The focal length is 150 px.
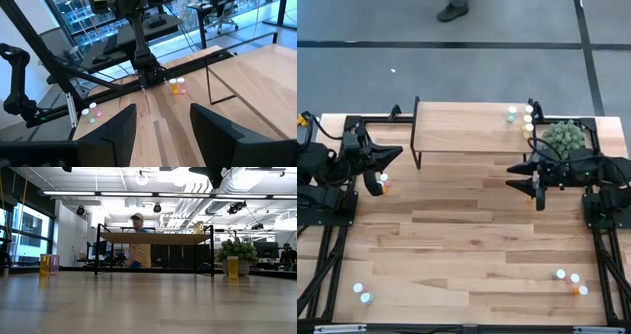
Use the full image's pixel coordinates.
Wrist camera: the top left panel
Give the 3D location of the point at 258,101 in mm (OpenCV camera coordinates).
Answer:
(196, 34, 274)

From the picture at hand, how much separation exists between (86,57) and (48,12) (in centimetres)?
271.2

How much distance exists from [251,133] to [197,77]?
0.602 m

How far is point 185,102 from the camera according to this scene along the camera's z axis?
1.779ft

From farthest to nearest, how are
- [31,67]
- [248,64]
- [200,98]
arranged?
[31,67] → [200,98] → [248,64]

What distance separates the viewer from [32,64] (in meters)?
2.734

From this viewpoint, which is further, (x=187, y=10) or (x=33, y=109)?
(x=187, y=10)

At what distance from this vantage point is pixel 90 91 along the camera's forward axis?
0.798 m

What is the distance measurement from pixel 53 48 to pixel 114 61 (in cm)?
190.3

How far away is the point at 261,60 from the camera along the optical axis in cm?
37.1

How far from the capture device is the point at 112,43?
118.9 centimetres

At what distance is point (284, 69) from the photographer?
1.051 feet

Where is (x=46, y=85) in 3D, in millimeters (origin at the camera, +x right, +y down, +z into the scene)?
(-2109, 33, 3002)

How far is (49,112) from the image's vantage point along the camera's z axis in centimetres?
73.5

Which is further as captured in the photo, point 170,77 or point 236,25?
point 236,25

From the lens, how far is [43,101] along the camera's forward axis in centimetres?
292.0

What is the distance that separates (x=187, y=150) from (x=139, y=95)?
336 mm
